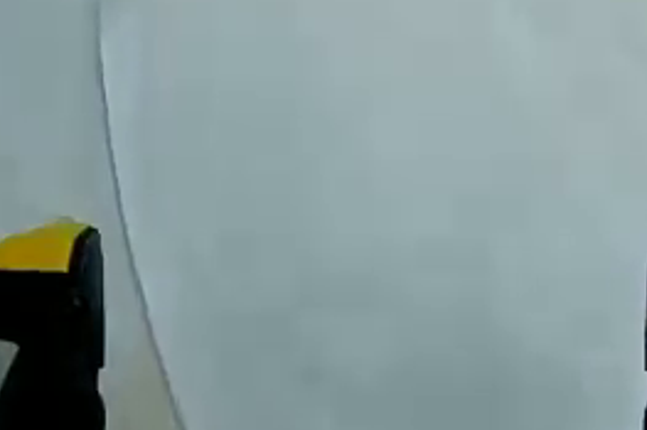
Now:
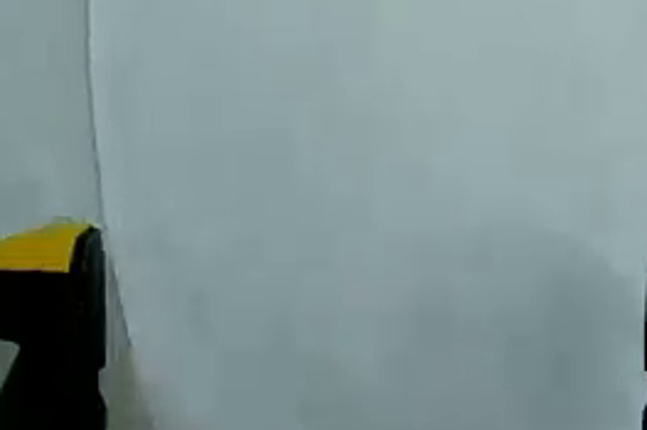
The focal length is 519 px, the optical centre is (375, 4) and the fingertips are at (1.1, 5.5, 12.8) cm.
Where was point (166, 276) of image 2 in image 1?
[185, 292]
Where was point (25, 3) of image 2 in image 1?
[42, 47]
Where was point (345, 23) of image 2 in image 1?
[322, 63]
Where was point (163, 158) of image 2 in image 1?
[176, 189]
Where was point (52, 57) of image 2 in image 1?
[71, 97]
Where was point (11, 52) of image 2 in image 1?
[32, 92]
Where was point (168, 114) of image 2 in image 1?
[177, 149]
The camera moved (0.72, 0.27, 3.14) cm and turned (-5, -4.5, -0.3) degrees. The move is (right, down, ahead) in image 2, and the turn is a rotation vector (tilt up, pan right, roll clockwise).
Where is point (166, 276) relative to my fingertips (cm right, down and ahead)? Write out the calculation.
Match in image 1: (185, 292)
Lens distortion: large, but it mostly cancels out here
Without the rotation = (185, 292) rotated by (5, 4.5, 0.3) degrees = (236, 228)
Parallax in x = 236 − 166 = 70 px
Pixels from centre = 236 − 375 = -139 px
Depth = (focal length × move right − pixels from centre × move ahead) / parallax = (519 × 0.72 − (-139) × 3.14) / 70 = (373.68 − (-436.46)) / 70 = 810.14 / 70 = 11.6 cm
Right of the camera ≈ -5.5 cm
Down from the camera ≈ 7.2 cm
From the fingertips = (right, down, depth) − fingertips = (-5.5, 7.2, 11.6) − (1.1, 5.5, 12.8) = (-6.6, 1.7, -1.2) cm
Between the fingers? no
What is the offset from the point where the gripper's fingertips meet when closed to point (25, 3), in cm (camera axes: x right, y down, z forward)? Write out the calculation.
Match in image 1: (42, 47)
Lens distortion: large, but it mostly cancels out here
Without the rotation = (42, 47) rotated by (5, 4.5, 0.3) degrees = (98, -1)
Parallax in x = 98 − 25 = 73 px
Pixels from centre = 98 − 375 = -277 px
Depth = (focal length × move right − pixels from centre × move ahead) / parallax = (519 × 0.72 − (-277) × 3.14) / 73 = (373.68 − (-869.78)) / 73 = 1243.46 / 73 = 17.0 cm
Right of the camera ≈ -13.7 cm
Down from the camera ≈ 0.0 cm
From the fingertips = (right, down, depth) − fingertips = (-13.7, 0.0, 17.0) − (1.1, 5.5, 12.8) = (-14.8, -5.5, 4.2) cm
Between the fingers? no
